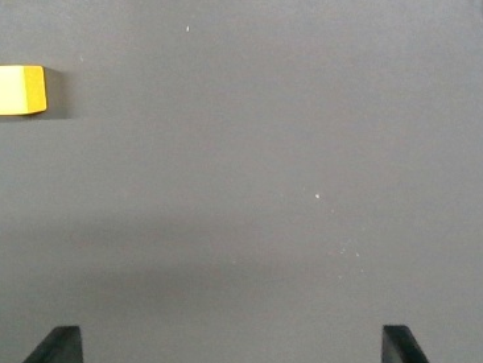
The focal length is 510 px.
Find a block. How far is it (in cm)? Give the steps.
Pixel: (9, 89)
Edge pixels: (10, 64), (13, 114)
Span in pixels = sqrt((13 - 10)**2 + (114 - 64)**2) = 50 px
Real span ~ 5.1 cm
Depth = focal length * real span / span in pixels = 510 * 5.1 / 50 = 52.0 cm
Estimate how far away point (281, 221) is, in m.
0.592
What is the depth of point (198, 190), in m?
0.587
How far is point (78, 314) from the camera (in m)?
0.618
